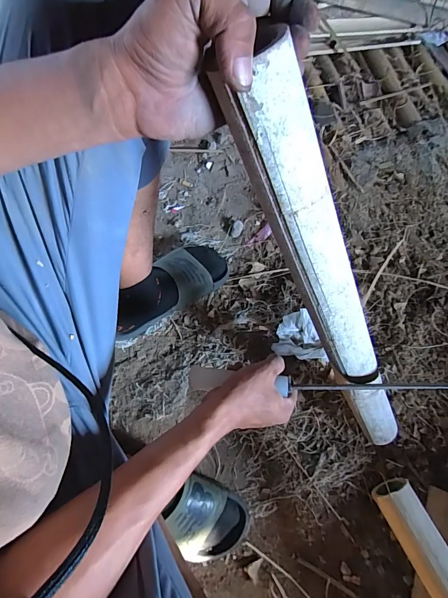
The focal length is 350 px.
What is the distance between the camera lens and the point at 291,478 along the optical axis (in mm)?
626

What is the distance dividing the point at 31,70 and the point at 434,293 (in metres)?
0.811

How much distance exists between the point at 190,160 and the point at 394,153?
0.519m

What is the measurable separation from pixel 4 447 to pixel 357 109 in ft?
3.378

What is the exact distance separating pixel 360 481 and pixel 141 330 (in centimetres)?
50.6

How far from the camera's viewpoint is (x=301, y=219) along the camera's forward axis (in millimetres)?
292

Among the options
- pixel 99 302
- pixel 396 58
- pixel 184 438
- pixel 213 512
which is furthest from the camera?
pixel 396 58

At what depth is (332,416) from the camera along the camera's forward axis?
2.182 feet

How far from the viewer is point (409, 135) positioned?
2.956ft

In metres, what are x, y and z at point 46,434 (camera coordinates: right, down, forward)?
(-0.156, 0.119, 0.304)

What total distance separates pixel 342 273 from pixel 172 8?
25.1 centimetres

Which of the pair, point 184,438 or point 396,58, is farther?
point 396,58

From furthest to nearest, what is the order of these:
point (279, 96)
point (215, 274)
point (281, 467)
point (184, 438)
point (215, 274)
point (281, 467)
point (184, 438)
point (279, 96)

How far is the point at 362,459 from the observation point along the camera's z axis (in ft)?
2.111

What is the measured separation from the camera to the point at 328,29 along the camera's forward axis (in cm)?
91.4

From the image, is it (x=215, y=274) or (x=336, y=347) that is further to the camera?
(x=215, y=274)

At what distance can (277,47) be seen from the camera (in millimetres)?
216

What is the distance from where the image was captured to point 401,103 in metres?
0.933

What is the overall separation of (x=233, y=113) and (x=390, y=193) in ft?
2.415

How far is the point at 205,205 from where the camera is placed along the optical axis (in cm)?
83.6

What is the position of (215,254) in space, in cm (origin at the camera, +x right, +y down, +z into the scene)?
(-1.9, -9.4, 73.3)

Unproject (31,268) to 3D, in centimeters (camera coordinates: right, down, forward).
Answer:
(-20.3, -3.2, 36.5)

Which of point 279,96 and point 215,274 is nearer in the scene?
point 279,96
